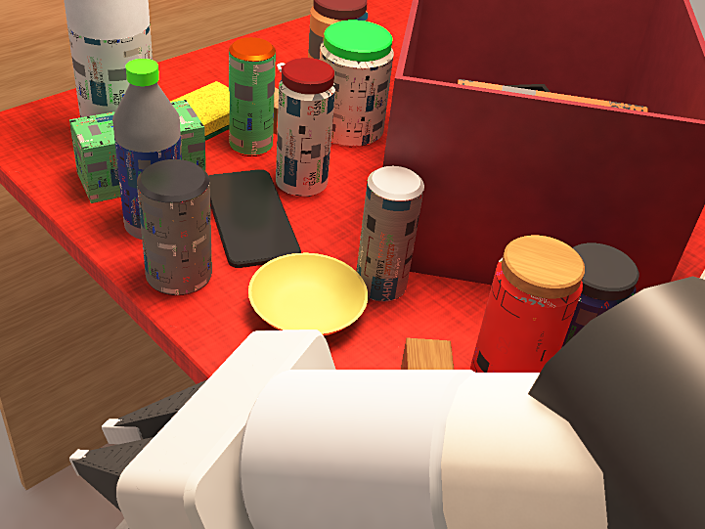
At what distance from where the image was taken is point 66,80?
1215mm

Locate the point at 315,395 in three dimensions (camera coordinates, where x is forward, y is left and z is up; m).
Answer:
(0.272, 0.012, -0.042)

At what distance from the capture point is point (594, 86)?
3.781 ft

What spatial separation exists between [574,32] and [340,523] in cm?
97.7

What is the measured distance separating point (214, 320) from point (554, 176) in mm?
349

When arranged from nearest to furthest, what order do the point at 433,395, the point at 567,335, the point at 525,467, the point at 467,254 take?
the point at 525,467
the point at 433,395
the point at 567,335
the point at 467,254

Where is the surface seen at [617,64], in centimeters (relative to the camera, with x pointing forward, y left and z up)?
(112.7, -35.1, 26.5)

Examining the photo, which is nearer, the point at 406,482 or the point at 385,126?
the point at 406,482

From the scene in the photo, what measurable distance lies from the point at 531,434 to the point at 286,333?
0.400 ft

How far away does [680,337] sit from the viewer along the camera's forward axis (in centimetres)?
22.1

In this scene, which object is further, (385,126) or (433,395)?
(385,126)

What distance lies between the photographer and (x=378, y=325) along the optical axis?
2.718ft

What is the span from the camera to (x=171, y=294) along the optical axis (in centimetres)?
82.8

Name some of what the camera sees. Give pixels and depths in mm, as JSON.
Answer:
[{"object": "can", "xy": [389, 231], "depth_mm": 789}, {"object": "jar", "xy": [358, 79], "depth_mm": 995}]

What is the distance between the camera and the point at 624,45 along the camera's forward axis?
1.110 meters

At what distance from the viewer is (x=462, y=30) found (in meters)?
1.129

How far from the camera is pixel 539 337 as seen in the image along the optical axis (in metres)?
0.703

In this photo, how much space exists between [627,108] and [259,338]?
2.333ft
